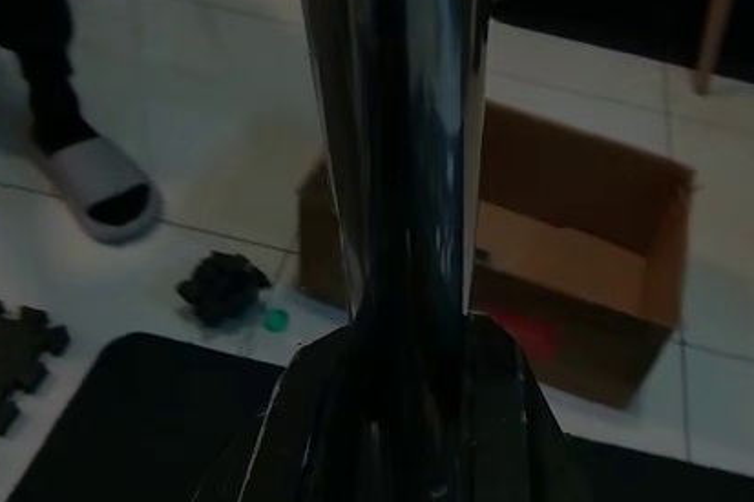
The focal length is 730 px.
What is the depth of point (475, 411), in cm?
7.8
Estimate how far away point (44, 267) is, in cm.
85.2
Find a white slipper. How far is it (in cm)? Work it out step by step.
Pixel: (94, 170)
Edges: (76, 144), (138, 236)
Size in pixels = √((138 - 76)² + (236 - 144)²) = 111 px
Physical size ≈ 13.9 cm
Distance from the camera = focal length · physical size / size in pixels = 730 · 13.9 / 111 = 91.4 cm
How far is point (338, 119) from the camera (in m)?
0.08
